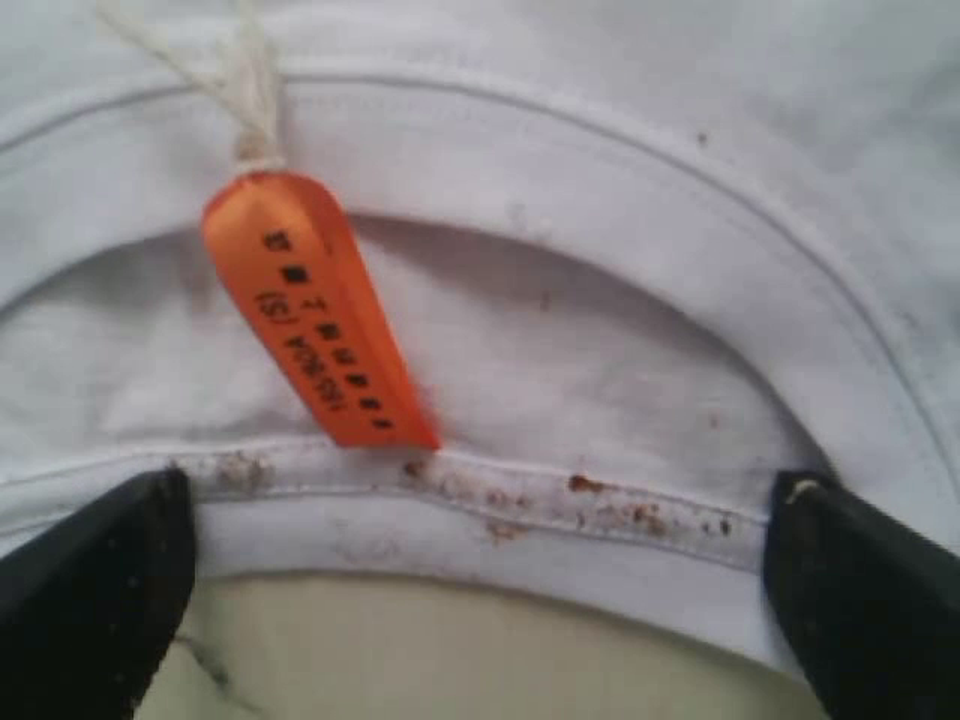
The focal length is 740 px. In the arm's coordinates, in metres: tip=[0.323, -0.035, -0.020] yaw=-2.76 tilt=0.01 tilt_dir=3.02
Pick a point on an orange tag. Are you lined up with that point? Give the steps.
Orange tag: at (281, 246)
Where the gripper would land: (487, 523)
Offset right in the image ≈ -0.025 m
Offset up in the image ≈ 0.051 m
Image right, in the arm's axes = (cos(yaw), sin(yaw)) = (cos(-2.76), sin(-2.76)) = (-0.928, -0.372)
Image up, in the arm's axes = (-sin(yaw), cos(yaw)) = (0.372, -0.928)
Move = offset right × image right + offset up × image up = -0.025 × (-0.928, -0.372) + 0.051 × (0.372, -0.928) = (0.042, -0.038) m
Goal = tip + move = (0.323, -0.035) + (0.042, -0.038) = (0.365, -0.073) m
Distance to move = √(0.042² + (-0.038)²) = 0.057 m
Lined up (within 0.02 m)? 0.057 ≥ 0.02, so no
